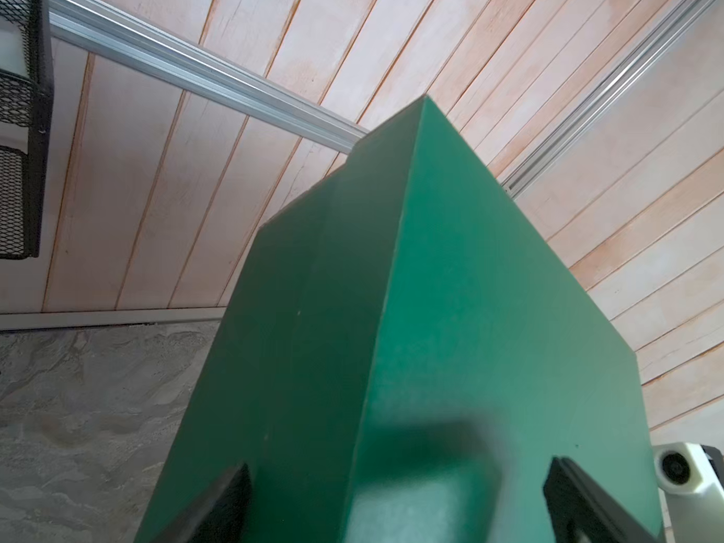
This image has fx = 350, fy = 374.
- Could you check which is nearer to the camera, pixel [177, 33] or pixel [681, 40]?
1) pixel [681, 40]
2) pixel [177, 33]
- 2) pixel [177, 33]
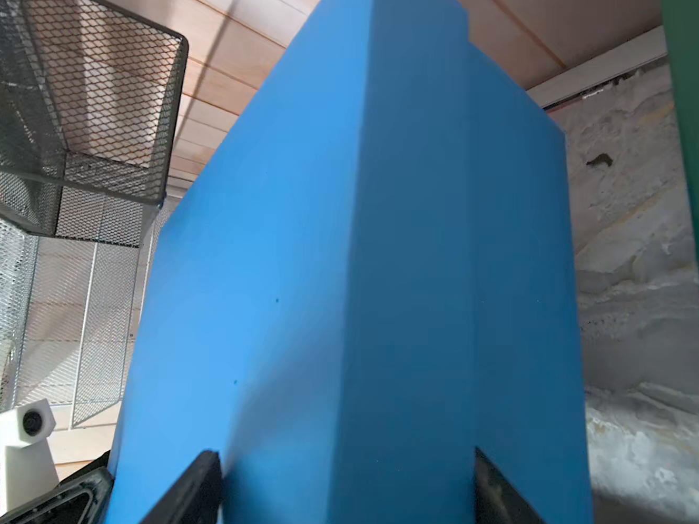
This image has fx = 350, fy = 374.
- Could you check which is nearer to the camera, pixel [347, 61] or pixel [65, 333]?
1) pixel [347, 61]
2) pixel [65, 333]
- 1) pixel [347, 61]
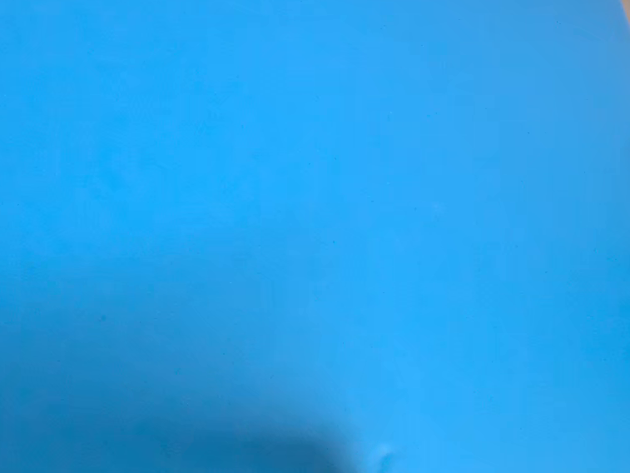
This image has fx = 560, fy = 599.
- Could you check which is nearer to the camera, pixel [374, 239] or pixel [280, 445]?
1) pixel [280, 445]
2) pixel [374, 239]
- 1) pixel [280, 445]
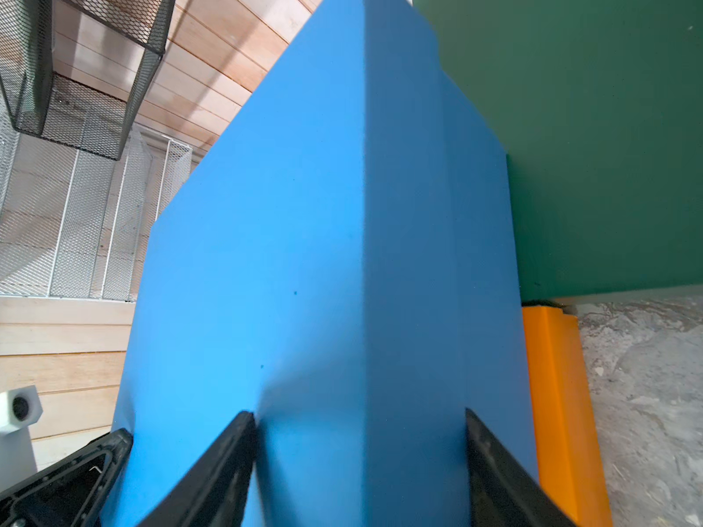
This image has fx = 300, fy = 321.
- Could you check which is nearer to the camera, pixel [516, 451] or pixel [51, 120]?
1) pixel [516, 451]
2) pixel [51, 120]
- 1) pixel [516, 451]
